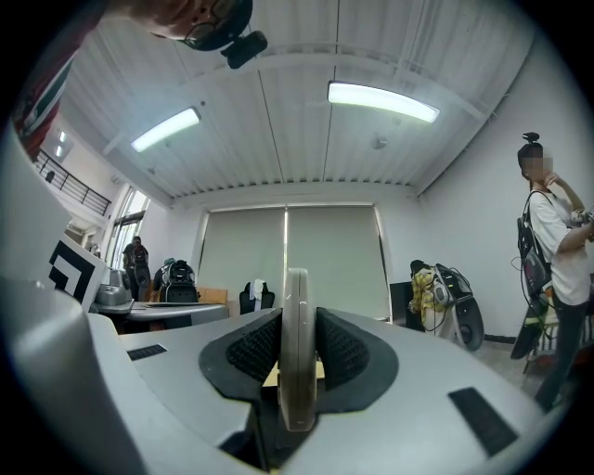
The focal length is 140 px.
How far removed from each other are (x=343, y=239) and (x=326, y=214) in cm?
64.5

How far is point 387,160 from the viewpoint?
7.032 ft

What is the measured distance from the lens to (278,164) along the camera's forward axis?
2336 millimetres

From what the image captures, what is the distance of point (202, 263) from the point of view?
2.713 metres

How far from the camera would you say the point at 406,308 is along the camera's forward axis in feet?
5.340

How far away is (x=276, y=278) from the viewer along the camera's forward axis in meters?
2.595

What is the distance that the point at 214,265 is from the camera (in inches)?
105.86

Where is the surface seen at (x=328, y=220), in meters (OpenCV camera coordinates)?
(0.565, -0.411, 2.879)

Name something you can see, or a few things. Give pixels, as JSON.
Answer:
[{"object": "remote", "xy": [295, 349]}]

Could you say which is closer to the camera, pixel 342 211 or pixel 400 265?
pixel 400 265

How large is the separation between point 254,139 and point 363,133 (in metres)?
1.622

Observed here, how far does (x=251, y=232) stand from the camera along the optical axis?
113.57 inches

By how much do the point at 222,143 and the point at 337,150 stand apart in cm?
184.7

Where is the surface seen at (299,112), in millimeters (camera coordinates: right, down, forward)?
(-20, -1649, 1457)

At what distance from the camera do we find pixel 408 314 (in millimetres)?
1582

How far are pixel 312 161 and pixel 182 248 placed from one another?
10.844 ft

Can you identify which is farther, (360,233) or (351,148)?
(360,233)

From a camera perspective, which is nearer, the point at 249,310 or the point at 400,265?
the point at 249,310
